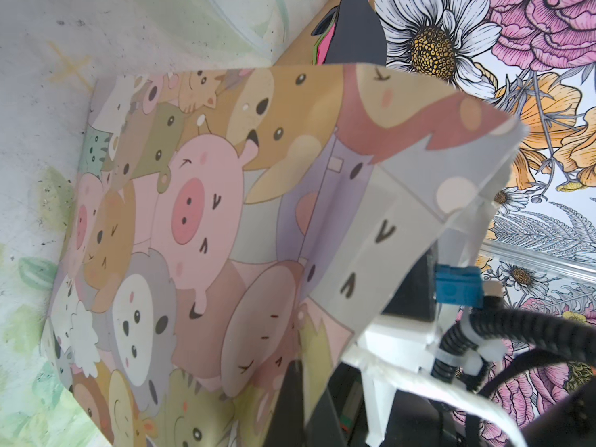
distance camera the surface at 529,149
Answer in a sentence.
The range from the camera to the surface at 529,149 is 53.7 cm.

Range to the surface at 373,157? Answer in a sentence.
Looking through the camera, the surface at 373,157 is about 7.6 cm away.

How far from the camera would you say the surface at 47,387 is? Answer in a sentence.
The camera's distance to the surface at 47,387 comes out to 22.1 cm.

